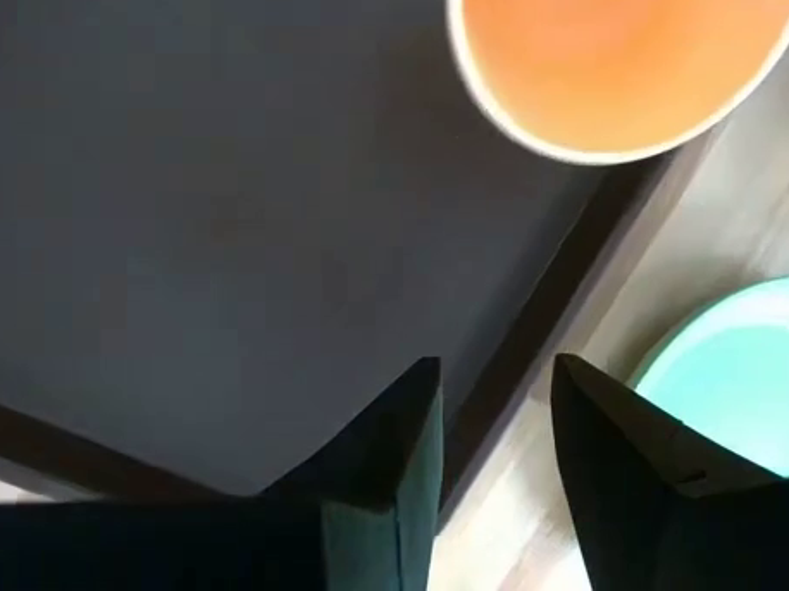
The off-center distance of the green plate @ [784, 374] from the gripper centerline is 8.9 inches to the right.
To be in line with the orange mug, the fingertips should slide 1.6 inches to the right.
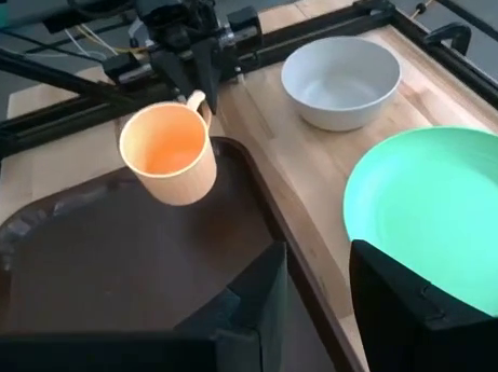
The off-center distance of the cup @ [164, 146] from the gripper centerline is 5.7 inches to the left.
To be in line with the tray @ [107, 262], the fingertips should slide 8.9 inches to the left.
